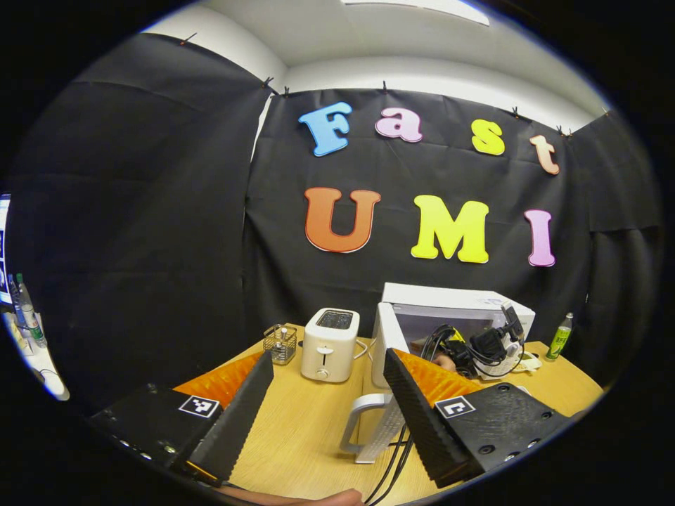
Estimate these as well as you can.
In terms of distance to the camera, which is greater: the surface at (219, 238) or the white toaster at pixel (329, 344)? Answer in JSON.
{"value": "surface at (219, 238)"}
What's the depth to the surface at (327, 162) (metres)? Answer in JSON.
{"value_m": 0.856}
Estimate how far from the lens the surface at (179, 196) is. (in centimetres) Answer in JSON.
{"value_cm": 55.7}
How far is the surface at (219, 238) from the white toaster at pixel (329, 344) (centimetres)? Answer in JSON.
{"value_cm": 57.6}
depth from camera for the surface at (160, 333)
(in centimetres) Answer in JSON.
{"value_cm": 50.9}
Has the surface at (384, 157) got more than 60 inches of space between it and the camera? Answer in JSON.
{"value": false}
